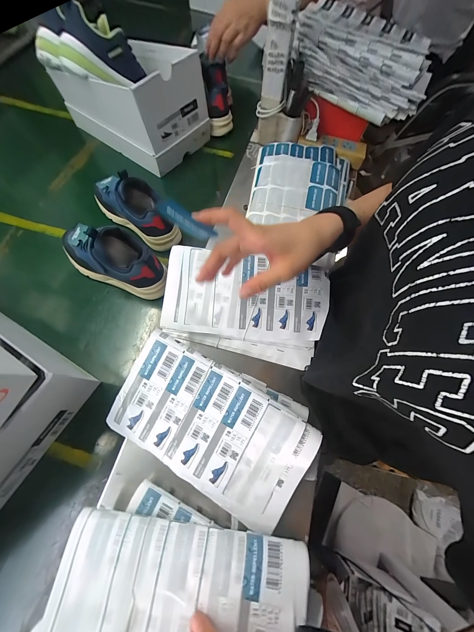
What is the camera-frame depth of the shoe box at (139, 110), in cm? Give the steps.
Edge pixels: (46, 72), (201, 72)
True span across the view ≈ 36.2 cm
Apparent span = 201 − 46 = 155 px
Focal length ≈ 230 px
Distance = focal length × true span ÷ apparent span = 230 × 36.2 ÷ 155 = 53.7 cm
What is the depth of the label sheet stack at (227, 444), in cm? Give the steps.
Edge pixels: (126, 378), (301, 481)
True span across the view ≈ 27.4 cm
Apparent span = √((301 − 126)² + (481 − 378)²) = 203 px
Distance = focal length × true span ÷ apparent span = 230 × 27.4 ÷ 203 = 31.0 cm
